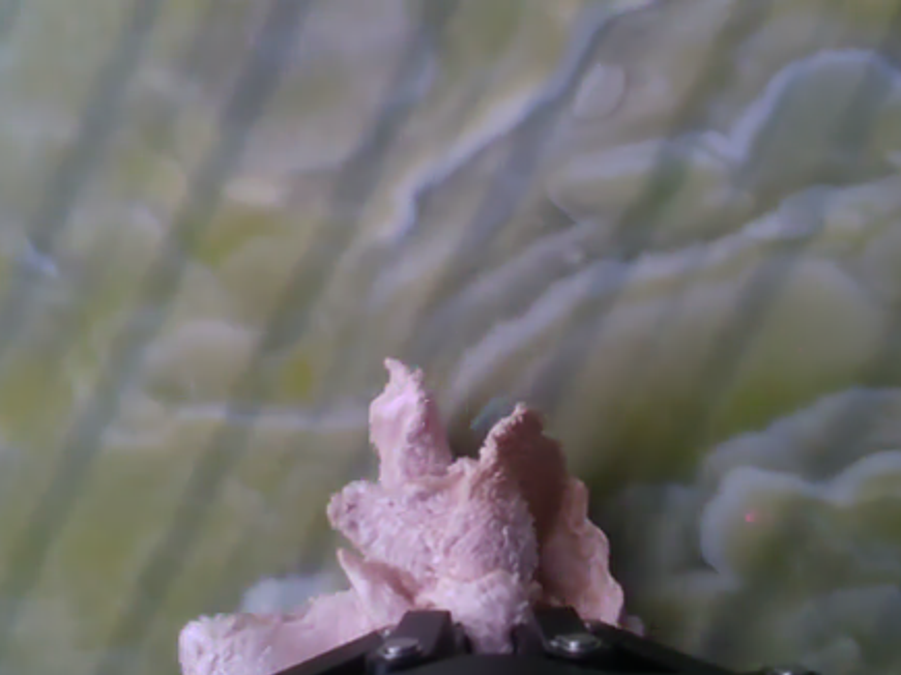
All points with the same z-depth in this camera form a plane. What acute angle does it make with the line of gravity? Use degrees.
approximately 80°
